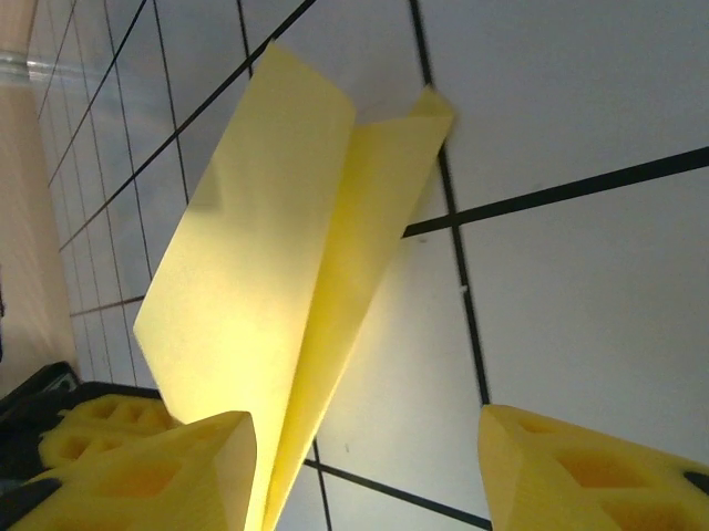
How far is point (62,481) from where the picture was taken?
It's roughly 6.4 cm from the lens.

I want the one farther from the camera, point (526,185) or point (203,159).
It's point (203,159).

Which is nearer to us in this shot, point (91,175) or point (167,465)?
Point (167,465).

What depth would a depth sensor at the camera report for point (53,47)?
Approximately 52.2 cm.

